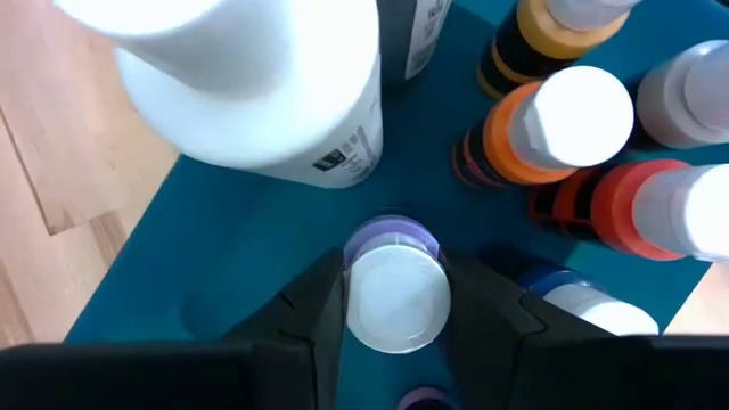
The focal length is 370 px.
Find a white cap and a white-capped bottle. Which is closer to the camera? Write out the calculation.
White cap: pixel (573, 121), depth ≈ 9.8 cm
White-capped bottle: pixel (248, 73), depth ≈ 5.5 cm
Comparison: 5.5 < 9.8
Closer to the camera: white-capped bottle
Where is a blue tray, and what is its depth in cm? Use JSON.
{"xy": [236, 227], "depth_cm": 20.5}
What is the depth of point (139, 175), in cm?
20.9
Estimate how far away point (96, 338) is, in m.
0.15
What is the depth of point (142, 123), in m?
0.21
